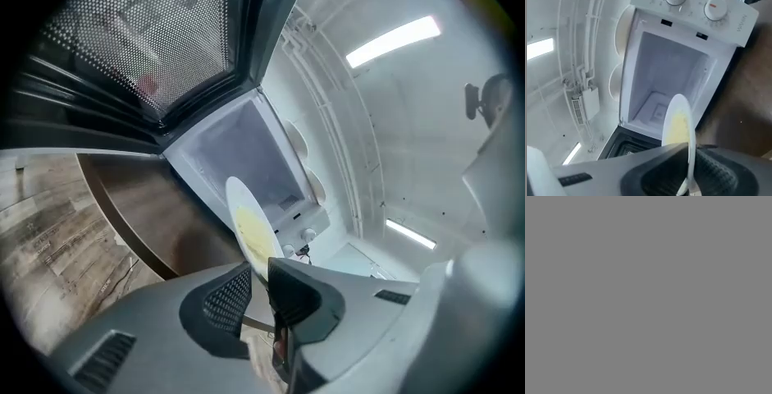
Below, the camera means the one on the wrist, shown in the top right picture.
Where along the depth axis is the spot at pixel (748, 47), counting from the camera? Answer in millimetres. About 145 millimetres.
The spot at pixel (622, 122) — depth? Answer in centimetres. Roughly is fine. About 38 centimetres.
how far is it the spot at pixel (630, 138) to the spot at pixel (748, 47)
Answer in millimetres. About 392 millimetres.
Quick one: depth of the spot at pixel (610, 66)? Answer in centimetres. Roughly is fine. About 286 centimetres.
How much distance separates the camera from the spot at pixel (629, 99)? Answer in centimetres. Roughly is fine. About 32 centimetres.
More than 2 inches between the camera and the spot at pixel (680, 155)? Yes.
